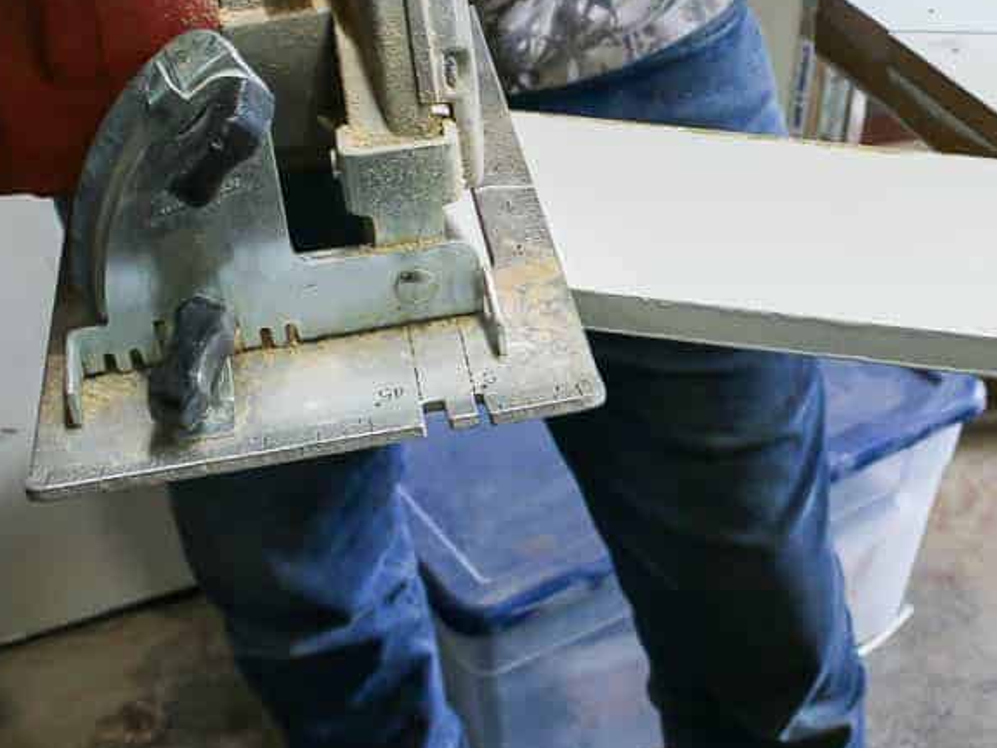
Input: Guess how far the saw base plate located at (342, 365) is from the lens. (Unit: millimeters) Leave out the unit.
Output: 552
